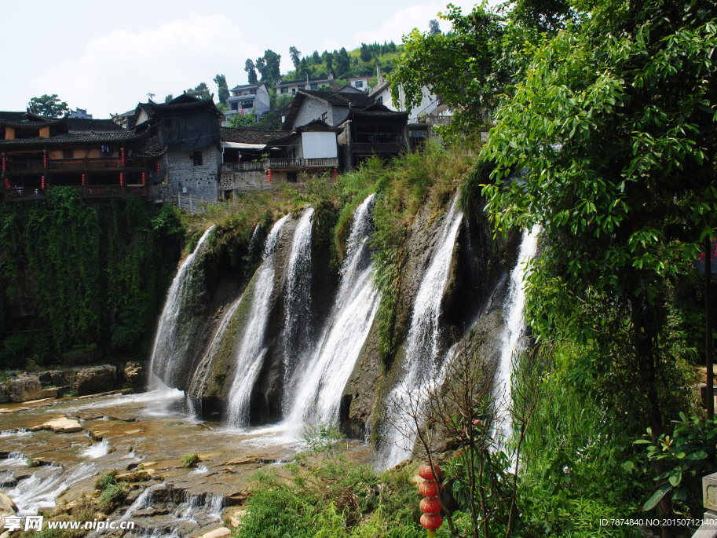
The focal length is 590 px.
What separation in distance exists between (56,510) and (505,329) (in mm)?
8241

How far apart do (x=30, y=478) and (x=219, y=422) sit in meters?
5.09

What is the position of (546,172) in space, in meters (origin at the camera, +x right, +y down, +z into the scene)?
(1.91, -0.98, 5.92)

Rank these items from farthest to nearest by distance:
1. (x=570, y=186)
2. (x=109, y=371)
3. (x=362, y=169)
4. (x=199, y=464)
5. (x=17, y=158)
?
(x=17, y=158)
(x=109, y=371)
(x=362, y=169)
(x=199, y=464)
(x=570, y=186)

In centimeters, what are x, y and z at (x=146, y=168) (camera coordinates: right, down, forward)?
(-1201, -570, 3366)

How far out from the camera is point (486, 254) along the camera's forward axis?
11.4 meters

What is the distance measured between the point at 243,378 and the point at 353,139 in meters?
21.9

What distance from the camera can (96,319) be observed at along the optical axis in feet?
94.5

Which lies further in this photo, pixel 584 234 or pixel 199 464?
pixel 199 464

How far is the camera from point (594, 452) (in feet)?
20.4

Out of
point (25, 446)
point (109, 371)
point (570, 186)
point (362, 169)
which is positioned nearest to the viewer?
point (570, 186)

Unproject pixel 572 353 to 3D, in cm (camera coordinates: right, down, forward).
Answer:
(241, 95, 660)

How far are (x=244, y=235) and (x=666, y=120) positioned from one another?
17215 mm

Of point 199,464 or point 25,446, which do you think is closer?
point 199,464

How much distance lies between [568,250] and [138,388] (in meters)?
23.3

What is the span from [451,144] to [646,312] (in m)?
9.09

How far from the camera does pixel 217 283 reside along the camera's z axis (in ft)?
73.9

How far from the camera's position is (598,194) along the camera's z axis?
561cm

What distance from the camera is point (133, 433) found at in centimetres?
1635

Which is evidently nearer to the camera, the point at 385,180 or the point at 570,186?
the point at 570,186

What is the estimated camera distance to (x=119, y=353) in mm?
28779

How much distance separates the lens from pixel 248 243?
21275 millimetres

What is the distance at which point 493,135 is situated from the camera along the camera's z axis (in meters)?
6.28
